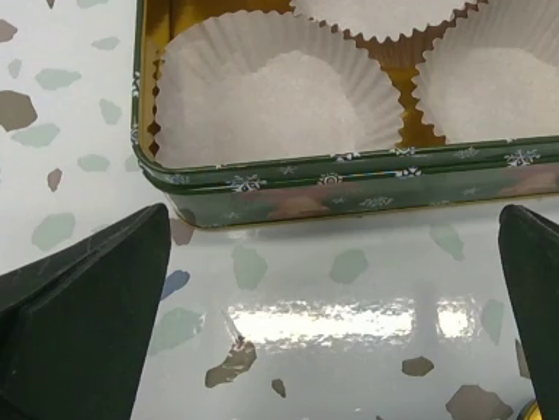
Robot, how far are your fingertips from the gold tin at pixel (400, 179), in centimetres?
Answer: 3.1 centimetres
